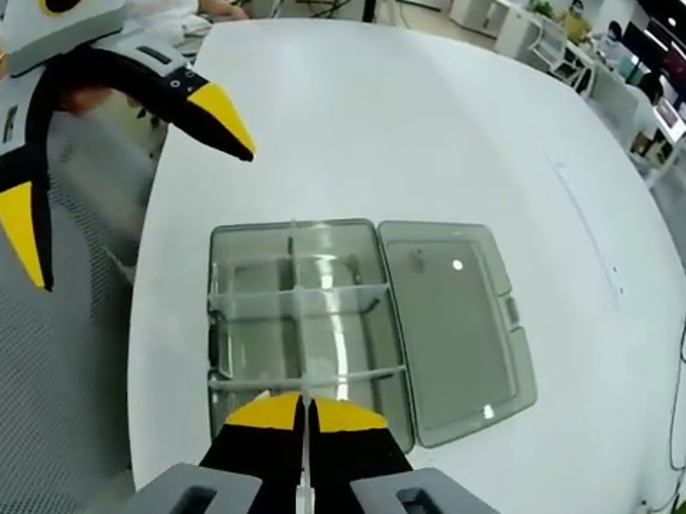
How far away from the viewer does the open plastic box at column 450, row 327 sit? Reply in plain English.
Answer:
Maybe 21.1 cm.
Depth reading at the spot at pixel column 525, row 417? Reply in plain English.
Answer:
The spot at pixel column 525, row 417 sits about 20.9 cm away.
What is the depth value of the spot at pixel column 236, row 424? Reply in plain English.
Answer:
Estimated at 7.4 cm.
